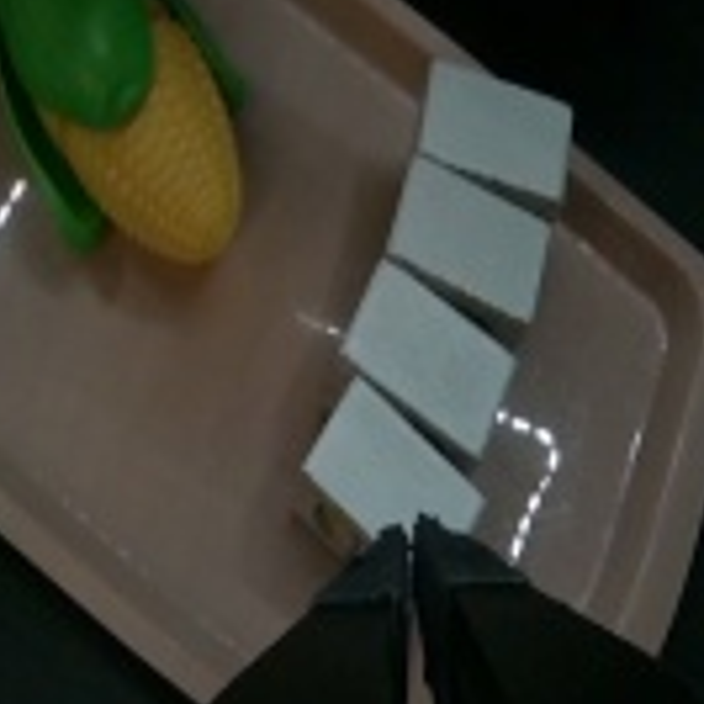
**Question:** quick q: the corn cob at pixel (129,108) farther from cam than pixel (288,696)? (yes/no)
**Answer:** yes

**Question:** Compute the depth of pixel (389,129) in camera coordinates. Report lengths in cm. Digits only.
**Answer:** 25.8

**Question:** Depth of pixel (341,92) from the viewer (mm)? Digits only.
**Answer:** 259

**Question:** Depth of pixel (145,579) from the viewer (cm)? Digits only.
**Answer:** 21.7

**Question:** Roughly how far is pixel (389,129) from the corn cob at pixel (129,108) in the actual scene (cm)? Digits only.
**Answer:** 8.3

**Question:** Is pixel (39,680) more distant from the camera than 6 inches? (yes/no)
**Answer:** yes

